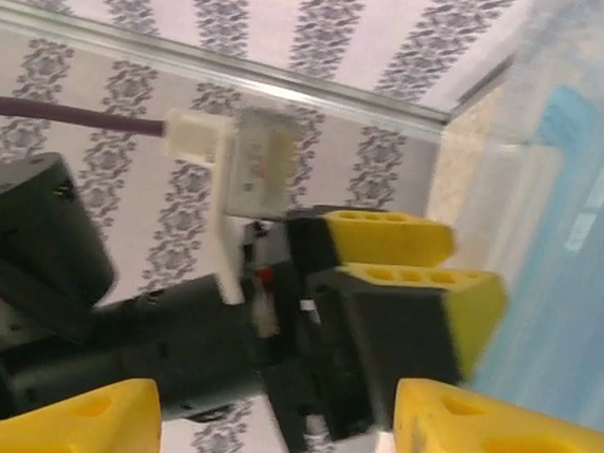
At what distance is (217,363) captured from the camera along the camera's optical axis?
0.224 metres

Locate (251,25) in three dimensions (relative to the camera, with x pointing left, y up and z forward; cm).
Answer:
(6.7, 26.7, 73.1)

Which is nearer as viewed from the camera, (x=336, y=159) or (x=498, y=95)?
(x=498, y=95)

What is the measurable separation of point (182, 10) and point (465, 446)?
75.6 centimetres

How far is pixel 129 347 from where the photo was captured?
0.741ft

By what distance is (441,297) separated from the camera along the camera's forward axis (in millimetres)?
195

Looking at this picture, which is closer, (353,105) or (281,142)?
(281,142)

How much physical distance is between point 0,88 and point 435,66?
2.106 feet

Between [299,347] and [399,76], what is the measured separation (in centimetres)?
63.7

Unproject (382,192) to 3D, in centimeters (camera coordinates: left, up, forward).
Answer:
(-12.3, 5.3, 87.9)

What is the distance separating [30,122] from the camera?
2.698 ft

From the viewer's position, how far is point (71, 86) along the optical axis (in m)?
0.841

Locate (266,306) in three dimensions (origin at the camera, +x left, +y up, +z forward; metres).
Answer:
(0.014, -0.030, 0.215)

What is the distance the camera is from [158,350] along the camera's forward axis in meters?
0.225

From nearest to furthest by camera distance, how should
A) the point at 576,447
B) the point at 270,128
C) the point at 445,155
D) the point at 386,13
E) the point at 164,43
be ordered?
the point at 576,447 → the point at 270,128 → the point at 386,13 → the point at 445,155 → the point at 164,43

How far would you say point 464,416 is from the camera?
0.259ft

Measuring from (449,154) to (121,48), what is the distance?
0.511 metres

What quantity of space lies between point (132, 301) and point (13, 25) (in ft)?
2.531

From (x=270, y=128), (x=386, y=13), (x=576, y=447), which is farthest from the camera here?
(x=386, y=13)

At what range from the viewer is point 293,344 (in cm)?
21.2

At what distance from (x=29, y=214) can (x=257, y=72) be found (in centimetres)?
68.7

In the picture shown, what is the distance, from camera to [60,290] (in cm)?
21.3

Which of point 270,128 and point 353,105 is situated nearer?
point 270,128
